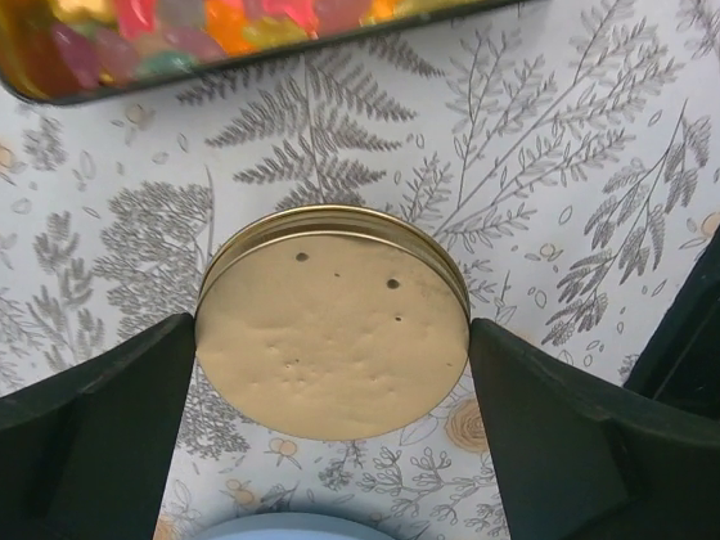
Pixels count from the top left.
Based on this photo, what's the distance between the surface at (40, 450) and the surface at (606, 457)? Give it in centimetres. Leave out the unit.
8.2
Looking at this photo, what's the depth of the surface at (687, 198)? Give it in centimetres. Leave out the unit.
20.8
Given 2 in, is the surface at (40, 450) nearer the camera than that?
No
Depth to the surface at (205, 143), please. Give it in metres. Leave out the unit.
0.201
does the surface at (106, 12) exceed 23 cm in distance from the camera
No
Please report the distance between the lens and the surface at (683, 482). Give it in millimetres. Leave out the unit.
59
